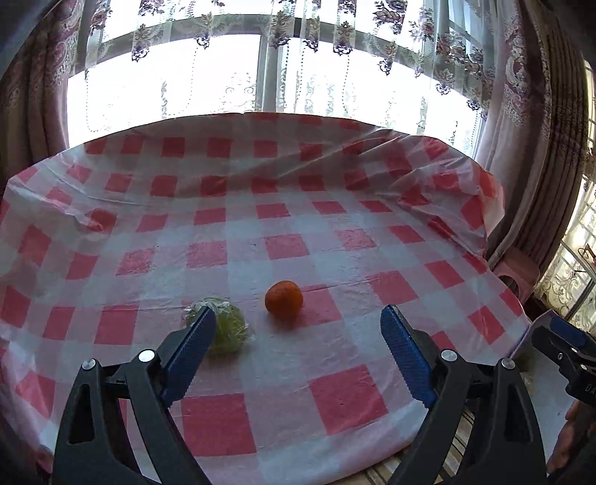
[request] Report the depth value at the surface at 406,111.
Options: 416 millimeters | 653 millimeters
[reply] 653 millimeters
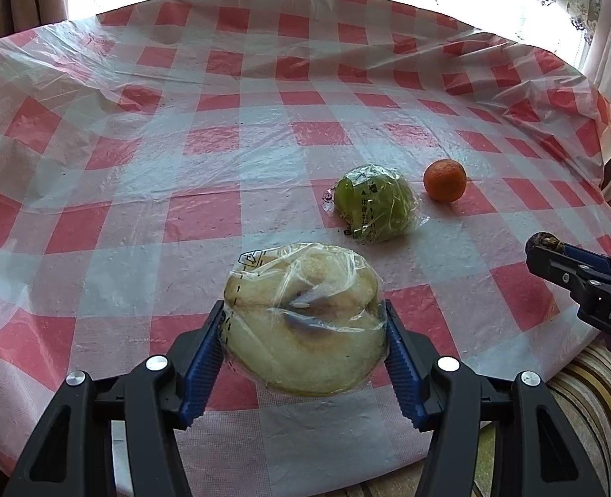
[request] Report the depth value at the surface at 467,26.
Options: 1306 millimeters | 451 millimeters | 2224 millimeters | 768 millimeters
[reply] 451 millimeters
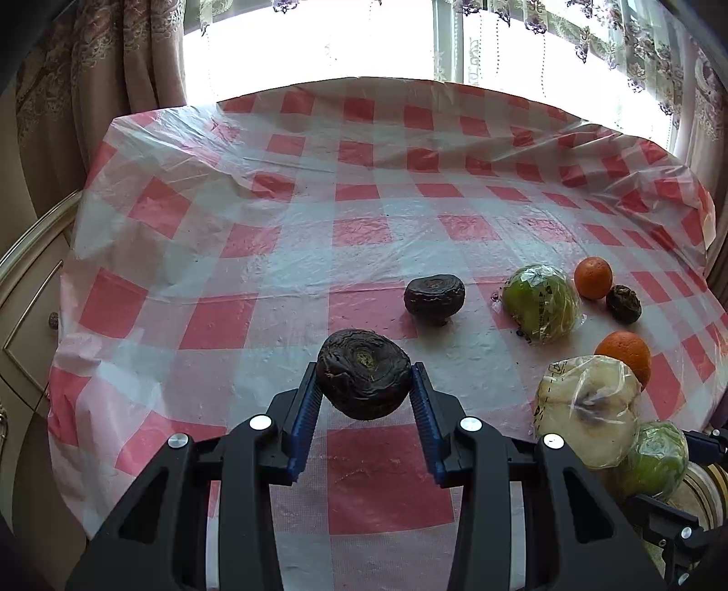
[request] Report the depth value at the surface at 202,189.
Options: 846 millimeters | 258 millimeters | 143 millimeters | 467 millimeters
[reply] 258 millimeters
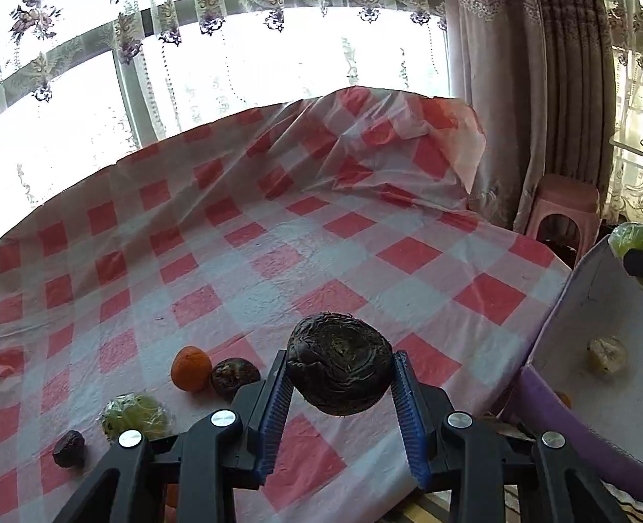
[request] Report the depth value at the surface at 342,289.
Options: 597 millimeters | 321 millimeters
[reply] 321 millimeters
